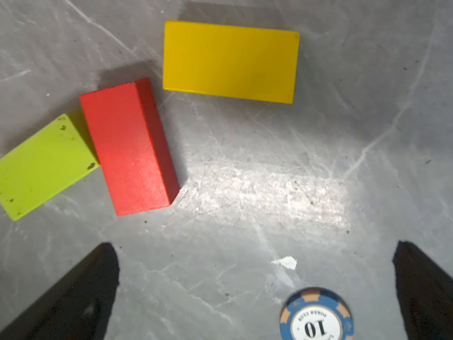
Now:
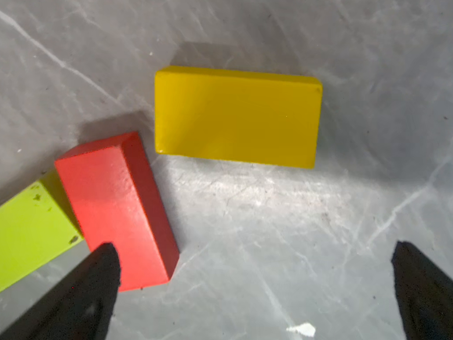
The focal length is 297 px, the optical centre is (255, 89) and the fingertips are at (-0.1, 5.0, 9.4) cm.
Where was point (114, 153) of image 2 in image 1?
[129, 89]
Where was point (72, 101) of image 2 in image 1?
[95, 51]
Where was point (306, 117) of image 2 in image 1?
[286, 60]
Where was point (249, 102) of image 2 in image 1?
[240, 46]
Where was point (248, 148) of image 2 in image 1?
[239, 86]
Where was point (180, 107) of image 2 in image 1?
[184, 50]
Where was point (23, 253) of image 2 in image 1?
[47, 178]
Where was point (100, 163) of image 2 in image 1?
[117, 100]
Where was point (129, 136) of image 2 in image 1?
[141, 81]
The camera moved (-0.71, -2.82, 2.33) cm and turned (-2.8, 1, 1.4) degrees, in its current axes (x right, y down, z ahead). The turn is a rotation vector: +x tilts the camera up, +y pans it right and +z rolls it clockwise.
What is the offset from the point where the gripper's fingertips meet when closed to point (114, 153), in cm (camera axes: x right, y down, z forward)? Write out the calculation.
In image 1: (129, 89)
Lens distortion: small
Without the rotation = (129, 89) rotated by (2.8, -1, -1.4) degrees = (123, 78)
Parallax in y = 78 − 153 = -75 px
Pixels from centre = 78 − 89 = -11 px
Depth = (focal length × move down − pixels from centre × move ahead) ÷ parallax = (297 × (-2.82) − (-11) × 2.33) ÷ (-75) = (-837.54 − (-25.63)) ÷ (-75) = -811.91 ÷ (-75) = 10.8 cm
Right of the camera = (x − centre x) × depth ÷ focal length = (114 − 255) × 10.8 ÷ 297 = -5.1 cm
Down from the camera = (y − centre y) × depth ÷ focal length = (153 − 89) × 10.8 ÷ 297 = 2.3 cm
From the fingertips = (right, down, depth) − fingertips = (-5.1, 2.3, 10.8) − (-0.1, 5.0, 9.4) = (-5.0, -2.7, 1.4) cm
Between the fingers? no
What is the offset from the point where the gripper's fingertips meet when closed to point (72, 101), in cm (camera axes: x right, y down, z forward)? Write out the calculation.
In image 1: (95, 51)
Lens distortion: small
Without the rotation = (95, 51) rotated by (2.8, -1, -1.4) degrees = (86, 40)
Parallax in y = 40 − 101 = -61 px
Pixels from centre = 40 − 89 = -49 px
Depth = (focal length × move down − pixels from centre × move ahead) ÷ parallax = (297 × (-2.82) − (-49) × 2.33) ÷ (-61) = (-837.54 − (-114.17)) ÷ (-61) = -723.37 ÷ (-61) = 11.9 cm
Right of the camera = (x − centre x) × depth ÷ focal length = (72 − 255) × 11.9 ÷ 297 = -7.3 cm
Down from the camera = (y − centre y) × depth ÷ focal length = (101 − 89) × 11.9 ÷ 297 = 0.5 cm
From the fingertips = (right, down, depth) − fingertips = (-7.3, 0.5, 11.9) − (-0.1, 5.0, 9.4) = (-7.2, -4.5, 2.5) cm
Between the fingers? no
